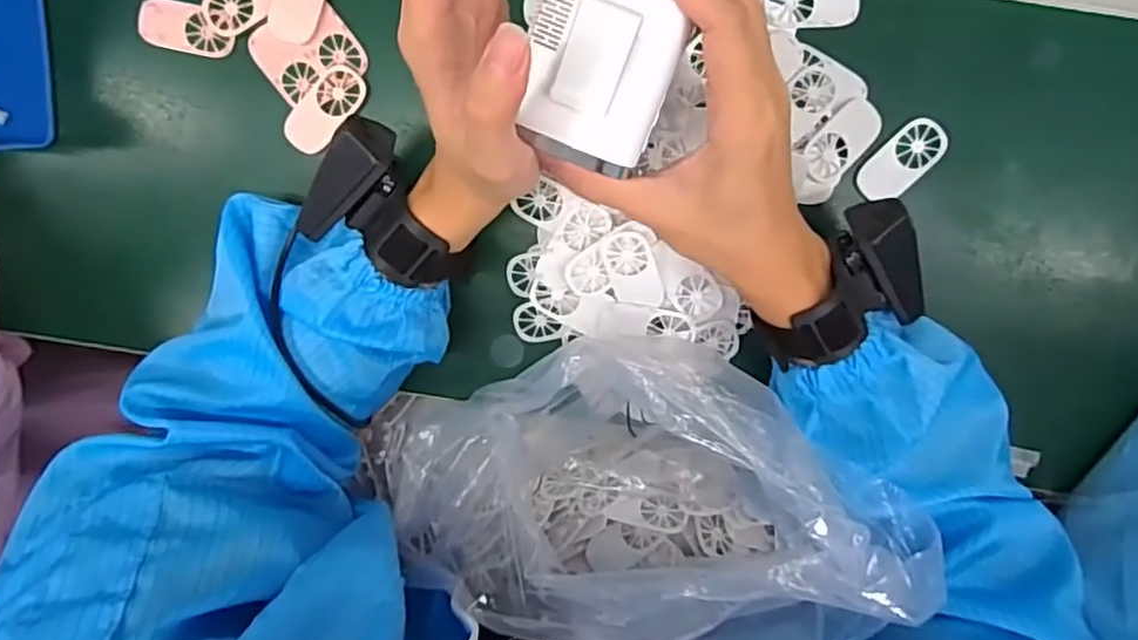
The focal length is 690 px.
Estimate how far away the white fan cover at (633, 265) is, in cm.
40.6
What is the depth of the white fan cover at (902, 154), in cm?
41.7
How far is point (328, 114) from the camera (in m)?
0.41
